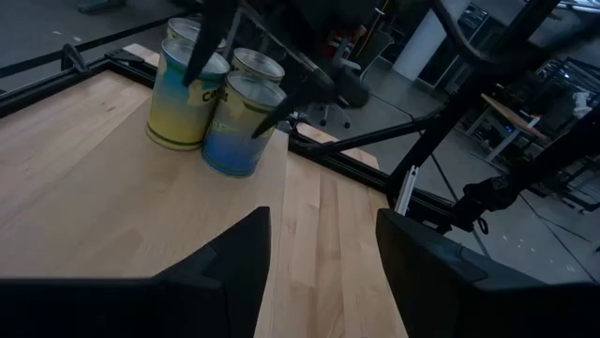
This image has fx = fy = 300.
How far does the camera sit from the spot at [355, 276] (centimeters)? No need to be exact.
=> Estimated at 52cm.
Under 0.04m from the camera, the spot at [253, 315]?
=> Nope.
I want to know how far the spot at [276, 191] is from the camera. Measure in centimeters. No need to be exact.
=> Close to 36cm.
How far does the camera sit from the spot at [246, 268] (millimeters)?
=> Around 71mm.
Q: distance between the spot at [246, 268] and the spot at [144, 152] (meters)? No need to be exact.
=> I get 0.28m.
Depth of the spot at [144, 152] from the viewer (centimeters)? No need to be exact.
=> 31cm or so.
